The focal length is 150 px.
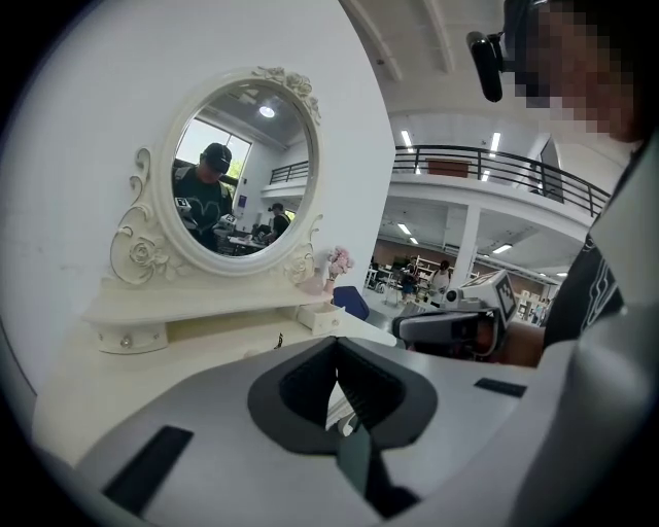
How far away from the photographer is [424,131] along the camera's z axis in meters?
3.256

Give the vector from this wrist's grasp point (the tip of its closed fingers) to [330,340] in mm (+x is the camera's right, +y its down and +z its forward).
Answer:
(-9, 0, -9)

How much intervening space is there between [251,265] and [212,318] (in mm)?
209

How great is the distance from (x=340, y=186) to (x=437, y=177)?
2788 millimetres

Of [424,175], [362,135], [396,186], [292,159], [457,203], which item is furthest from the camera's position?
[396,186]

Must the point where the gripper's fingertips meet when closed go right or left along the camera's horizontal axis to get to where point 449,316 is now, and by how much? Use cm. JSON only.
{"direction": "right", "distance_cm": 11.6}

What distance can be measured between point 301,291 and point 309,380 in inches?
21.69

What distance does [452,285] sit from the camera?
2.175 meters

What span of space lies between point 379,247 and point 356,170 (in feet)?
15.650

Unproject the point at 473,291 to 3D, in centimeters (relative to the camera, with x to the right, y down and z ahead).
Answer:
(20.2, 4.2, 17.6)

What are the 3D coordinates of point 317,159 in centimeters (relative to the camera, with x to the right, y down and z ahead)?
(-5.6, -40.5, 54.2)

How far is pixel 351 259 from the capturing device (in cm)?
70.6

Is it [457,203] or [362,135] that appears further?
[457,203]

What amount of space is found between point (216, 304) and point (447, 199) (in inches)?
129.89

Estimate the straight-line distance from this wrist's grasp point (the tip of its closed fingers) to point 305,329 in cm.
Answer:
44.8

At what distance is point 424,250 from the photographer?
15.356 feet

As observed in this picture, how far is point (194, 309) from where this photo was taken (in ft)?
0.913

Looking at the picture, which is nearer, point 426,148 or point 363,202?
point 363,202

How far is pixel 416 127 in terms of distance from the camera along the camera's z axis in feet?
10.670

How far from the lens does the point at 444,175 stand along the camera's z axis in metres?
2.302

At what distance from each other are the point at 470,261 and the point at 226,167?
3.006 metres

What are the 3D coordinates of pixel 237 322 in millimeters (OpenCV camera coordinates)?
(-295, 189, 426)

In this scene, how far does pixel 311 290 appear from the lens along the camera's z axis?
604 mm

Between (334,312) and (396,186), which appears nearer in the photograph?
(334,312)

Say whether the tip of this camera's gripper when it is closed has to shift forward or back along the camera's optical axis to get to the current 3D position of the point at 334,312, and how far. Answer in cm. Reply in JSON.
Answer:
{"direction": "forward", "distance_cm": 42.7}

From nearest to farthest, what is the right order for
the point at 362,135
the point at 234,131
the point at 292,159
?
the point at 234,131
the point at 292,159
the point at 362,135

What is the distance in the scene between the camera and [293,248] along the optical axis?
22.72 inches
